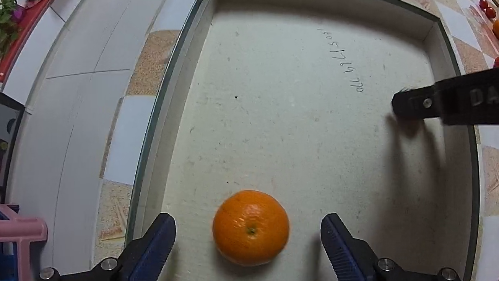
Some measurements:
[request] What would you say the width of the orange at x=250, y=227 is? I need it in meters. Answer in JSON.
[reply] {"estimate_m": 0.038}
